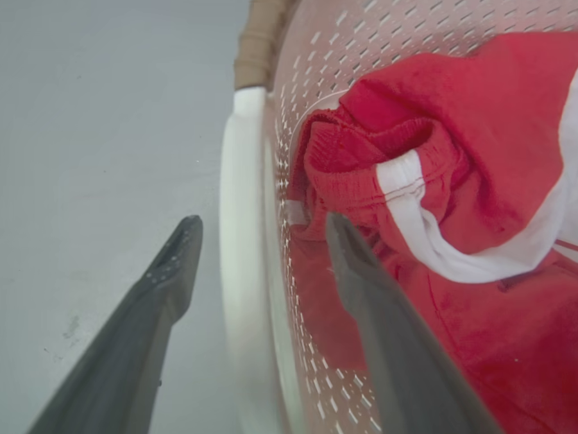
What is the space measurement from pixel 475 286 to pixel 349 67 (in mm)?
140

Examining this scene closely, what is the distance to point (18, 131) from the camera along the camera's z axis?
8.74 inches

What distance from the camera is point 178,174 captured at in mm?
227

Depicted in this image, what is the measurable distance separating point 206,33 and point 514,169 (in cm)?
21.6

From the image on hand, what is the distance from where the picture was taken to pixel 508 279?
0.168 metres

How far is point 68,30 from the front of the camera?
8.58 inches

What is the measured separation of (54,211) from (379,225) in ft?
0.757

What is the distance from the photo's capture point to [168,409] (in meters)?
0.232

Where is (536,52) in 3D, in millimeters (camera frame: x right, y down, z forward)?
(147, -97, 183)

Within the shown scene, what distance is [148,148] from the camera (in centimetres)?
22.6

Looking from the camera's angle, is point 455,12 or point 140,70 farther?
point 140,70

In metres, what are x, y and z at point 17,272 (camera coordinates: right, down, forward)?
(-0.206, 0.043, 0.226)

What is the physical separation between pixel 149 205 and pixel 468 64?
8.66 inches

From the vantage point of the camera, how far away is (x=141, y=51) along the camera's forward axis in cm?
22.2

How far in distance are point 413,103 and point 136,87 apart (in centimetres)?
19.1

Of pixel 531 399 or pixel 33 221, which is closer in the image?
pixel 531 399

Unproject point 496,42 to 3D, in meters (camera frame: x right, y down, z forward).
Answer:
(0.122, -0.103, 0.183)

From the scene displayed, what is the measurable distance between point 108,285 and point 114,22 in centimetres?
19.6

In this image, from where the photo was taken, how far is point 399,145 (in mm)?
176

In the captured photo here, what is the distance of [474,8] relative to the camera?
0.527 ft

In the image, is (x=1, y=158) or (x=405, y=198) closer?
(x=405, y=198)
